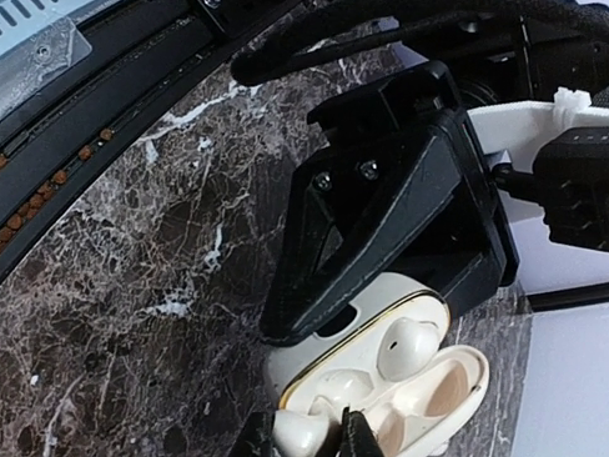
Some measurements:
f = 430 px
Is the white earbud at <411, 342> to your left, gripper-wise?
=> No.
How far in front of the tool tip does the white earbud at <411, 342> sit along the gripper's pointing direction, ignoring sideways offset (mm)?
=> 14
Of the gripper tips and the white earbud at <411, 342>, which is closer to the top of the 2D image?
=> The white earbud at <411, 342>.
